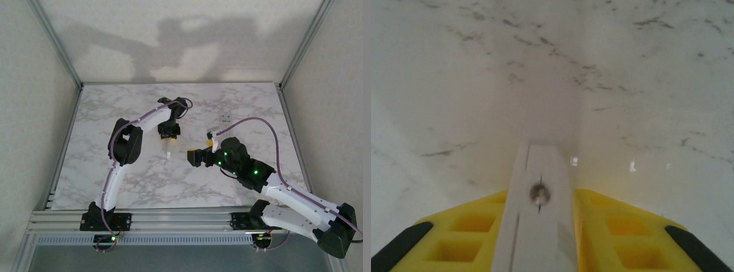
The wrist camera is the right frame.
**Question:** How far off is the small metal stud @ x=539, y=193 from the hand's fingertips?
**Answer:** Around 3 centimeters.

